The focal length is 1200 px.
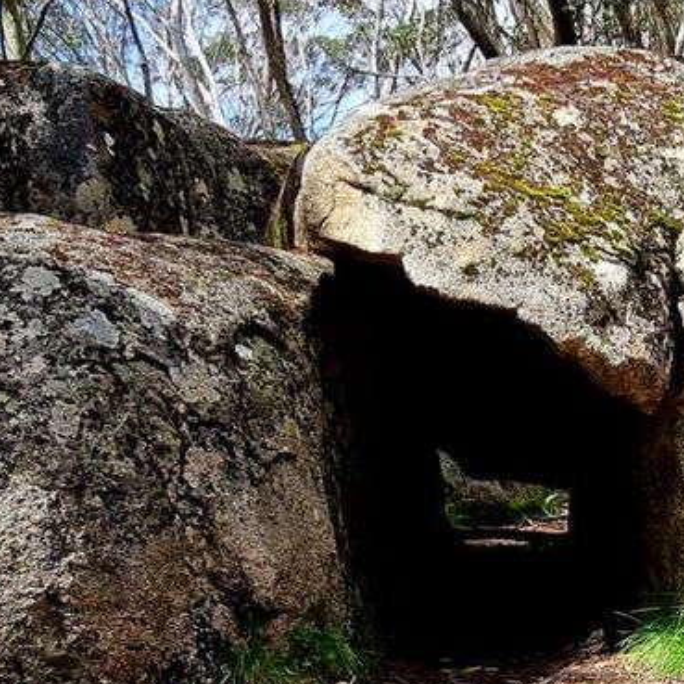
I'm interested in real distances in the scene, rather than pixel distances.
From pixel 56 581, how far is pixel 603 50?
395cm

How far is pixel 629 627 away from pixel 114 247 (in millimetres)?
2927

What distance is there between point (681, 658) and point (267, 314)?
7.39 ft

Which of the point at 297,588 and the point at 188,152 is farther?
the point at 188,152

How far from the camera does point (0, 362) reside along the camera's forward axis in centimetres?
435

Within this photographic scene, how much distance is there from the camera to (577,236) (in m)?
5.12

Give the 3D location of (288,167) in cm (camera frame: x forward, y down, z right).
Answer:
(752, -106, -32)

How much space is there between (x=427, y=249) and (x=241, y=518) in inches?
53.6

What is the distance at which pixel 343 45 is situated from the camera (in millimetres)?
27152

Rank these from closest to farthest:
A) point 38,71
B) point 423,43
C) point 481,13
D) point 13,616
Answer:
point 13,616 → point 38,71 → point 481,13 → point 423,43

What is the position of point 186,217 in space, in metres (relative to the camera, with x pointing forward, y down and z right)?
(6.73, -0.67, -0.83)

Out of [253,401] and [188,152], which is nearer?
[253,401]

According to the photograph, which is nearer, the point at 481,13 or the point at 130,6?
the point at 481,13

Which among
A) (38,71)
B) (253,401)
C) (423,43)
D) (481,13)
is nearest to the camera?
(253,401)

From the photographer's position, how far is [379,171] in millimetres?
5167

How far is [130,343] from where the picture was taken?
15.0 ft

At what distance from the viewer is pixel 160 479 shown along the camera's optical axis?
14.4ft

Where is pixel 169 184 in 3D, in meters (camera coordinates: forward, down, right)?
(6.66, -0.84, -0.91)

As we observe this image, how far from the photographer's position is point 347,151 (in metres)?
5.22

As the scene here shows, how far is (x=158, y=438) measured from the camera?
14.6 feet

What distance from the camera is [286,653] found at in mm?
4529

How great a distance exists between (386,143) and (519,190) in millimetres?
613

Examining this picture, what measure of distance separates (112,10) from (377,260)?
893 inches
